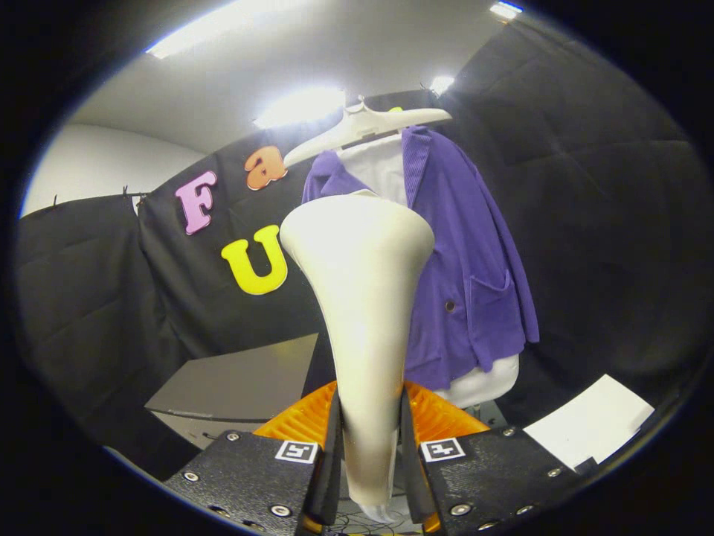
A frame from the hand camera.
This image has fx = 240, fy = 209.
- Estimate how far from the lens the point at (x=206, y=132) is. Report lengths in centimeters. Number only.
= 210.2
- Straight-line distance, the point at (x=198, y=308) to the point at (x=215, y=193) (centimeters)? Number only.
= 65.5
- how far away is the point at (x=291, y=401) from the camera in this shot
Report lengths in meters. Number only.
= 0.334
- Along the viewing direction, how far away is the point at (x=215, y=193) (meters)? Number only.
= 1.011
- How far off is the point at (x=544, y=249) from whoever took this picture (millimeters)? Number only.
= 759
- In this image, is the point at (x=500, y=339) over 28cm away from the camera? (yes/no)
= yes
